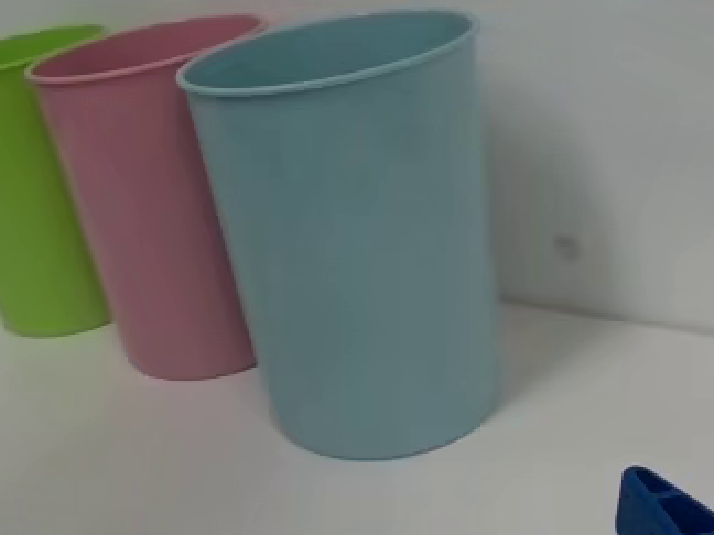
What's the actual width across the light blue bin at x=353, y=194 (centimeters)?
Best guess: 13.9 cm.

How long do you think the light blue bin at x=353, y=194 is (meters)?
0.266 m, roughly.

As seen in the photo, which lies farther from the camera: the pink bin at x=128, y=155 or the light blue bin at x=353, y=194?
Looks like the pink bin.

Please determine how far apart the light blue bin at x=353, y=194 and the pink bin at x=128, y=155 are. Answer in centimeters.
I get 17.3 cm.

